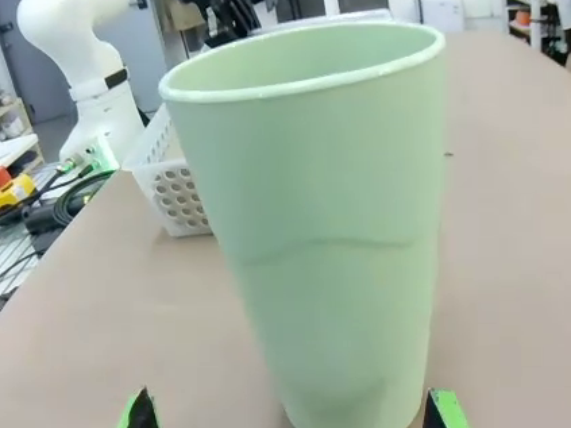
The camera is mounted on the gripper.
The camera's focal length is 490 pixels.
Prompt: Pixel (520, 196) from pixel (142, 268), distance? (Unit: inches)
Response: 11.5 in

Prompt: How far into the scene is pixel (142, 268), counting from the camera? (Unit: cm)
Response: 35.5 cm

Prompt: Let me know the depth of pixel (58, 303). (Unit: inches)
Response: 13.2 in

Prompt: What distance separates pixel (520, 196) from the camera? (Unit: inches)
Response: 13.6 in

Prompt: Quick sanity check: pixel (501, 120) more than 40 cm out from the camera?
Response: yep

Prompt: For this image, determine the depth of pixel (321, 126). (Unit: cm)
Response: 10.9 cm

